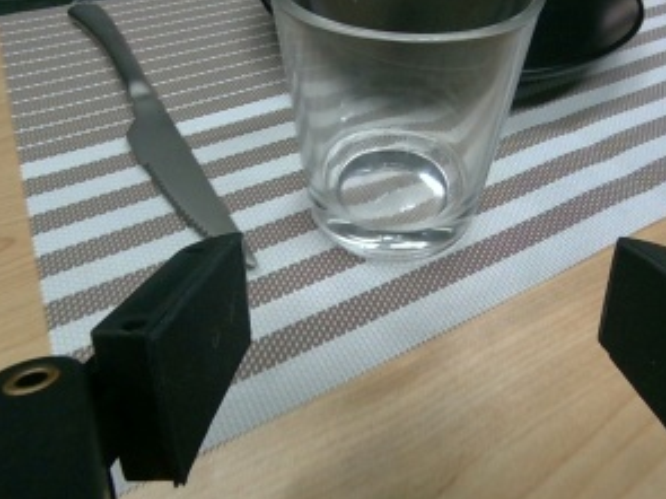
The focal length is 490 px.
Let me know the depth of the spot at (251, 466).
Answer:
Around 13.4 centimetres.
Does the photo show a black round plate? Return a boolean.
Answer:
True
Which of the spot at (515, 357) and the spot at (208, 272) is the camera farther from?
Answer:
The spot at (515, 357).
